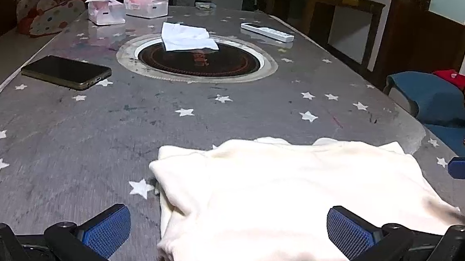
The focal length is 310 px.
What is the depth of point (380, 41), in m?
2.340
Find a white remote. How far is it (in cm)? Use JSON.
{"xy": [267, 32], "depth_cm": 78.2}
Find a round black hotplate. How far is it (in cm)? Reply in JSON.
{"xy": [199, 60], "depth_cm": 57.2}
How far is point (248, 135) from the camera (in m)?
0.350
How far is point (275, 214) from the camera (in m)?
0.209
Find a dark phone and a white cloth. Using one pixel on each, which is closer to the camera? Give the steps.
Dark phone: at (67, 72), depth ~ 42.7 cm
White cloth: at (186, 37), depth ~ 66.6 cm
Compare the depths: 42.7 < 66.6
Closer: dark phone
